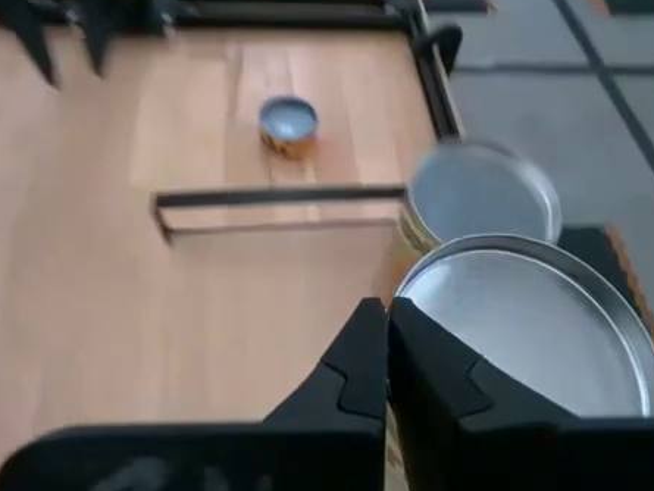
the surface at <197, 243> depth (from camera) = 0.459 m
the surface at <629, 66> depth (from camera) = 2.067 m
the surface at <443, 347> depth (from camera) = 0.076 m
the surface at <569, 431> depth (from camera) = 0.036 m
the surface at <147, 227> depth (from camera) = 0.464 m
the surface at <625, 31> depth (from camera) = 2.203 m
